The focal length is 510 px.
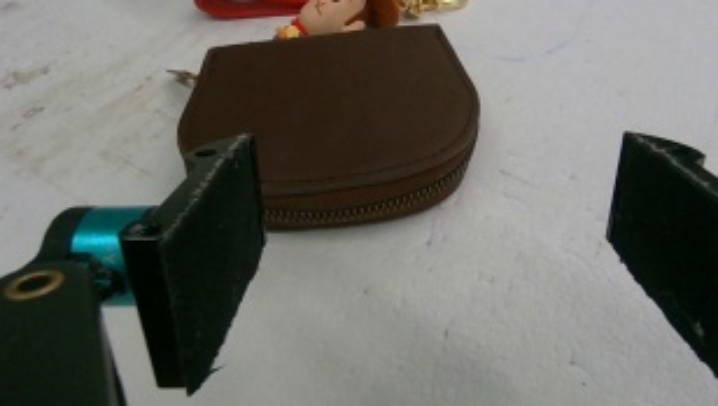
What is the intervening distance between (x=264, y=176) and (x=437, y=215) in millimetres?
62

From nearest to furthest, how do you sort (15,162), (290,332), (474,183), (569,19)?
(290,332)
(474,183)
(15,162)
(569,19)

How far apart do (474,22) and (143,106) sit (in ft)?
0.536

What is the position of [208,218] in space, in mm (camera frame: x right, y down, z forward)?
(-25, 2, 87)

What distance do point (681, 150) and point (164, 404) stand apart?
14.5cm

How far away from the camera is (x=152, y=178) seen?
203 mm

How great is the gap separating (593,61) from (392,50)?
0.332ft

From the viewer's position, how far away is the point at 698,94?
20.7 centimetres

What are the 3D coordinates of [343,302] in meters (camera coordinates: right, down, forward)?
(-0.005, 0.031, 0.163)

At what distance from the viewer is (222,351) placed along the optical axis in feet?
0.514

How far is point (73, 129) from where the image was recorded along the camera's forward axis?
0.740 ft

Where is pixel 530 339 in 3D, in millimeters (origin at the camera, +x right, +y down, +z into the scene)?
(51, 41, 149)

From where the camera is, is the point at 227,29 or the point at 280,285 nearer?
the point at 280,285

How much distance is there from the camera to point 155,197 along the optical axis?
19.7cm

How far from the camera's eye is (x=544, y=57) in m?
0.231

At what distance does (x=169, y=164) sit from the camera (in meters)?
0.208

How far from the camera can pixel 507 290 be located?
0.524ft

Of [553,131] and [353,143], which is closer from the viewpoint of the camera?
[353,143]

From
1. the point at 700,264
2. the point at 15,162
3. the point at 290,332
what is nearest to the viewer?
the point at 700,264

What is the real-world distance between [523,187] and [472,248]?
0.111 ft

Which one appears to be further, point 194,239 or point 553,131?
point 553,131

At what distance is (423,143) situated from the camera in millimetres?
163

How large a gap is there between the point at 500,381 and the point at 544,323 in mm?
24
